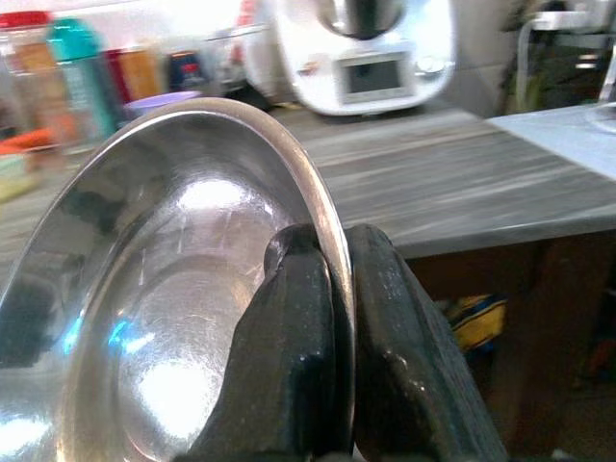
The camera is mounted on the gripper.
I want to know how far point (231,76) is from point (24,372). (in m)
0.793 meters
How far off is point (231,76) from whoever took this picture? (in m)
0.848 meters
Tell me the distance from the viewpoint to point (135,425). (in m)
0.143 meters
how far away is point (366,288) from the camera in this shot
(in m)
0.071 meters
